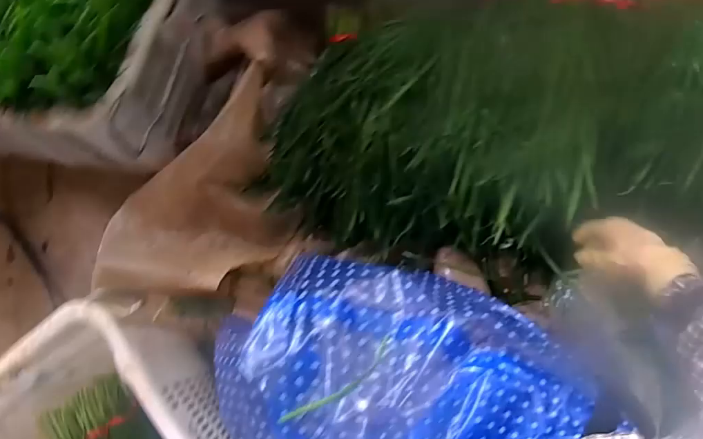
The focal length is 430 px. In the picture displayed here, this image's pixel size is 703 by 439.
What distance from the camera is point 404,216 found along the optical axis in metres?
0.676

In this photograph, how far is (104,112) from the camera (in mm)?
443

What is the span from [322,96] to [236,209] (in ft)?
0.847

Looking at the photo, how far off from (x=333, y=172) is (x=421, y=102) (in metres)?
0.186

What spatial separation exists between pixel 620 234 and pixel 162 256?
0.686 m

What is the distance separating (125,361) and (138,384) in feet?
0.091

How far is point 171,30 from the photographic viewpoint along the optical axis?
542mm

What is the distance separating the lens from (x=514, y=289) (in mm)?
757

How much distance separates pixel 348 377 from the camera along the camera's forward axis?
37.0 cm

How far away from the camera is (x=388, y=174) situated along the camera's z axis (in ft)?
2.215

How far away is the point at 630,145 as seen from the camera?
21.10 inches

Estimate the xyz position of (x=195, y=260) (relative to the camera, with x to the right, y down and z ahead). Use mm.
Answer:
(-265, 69, 679)

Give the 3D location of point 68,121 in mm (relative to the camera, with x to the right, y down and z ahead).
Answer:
(-373, -117, 448)

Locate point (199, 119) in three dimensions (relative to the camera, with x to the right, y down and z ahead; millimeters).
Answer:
(-280, -174, 719)

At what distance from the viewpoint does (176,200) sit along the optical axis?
70.6 cm

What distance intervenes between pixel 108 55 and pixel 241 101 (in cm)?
29.4

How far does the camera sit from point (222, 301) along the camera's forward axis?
0.752 m
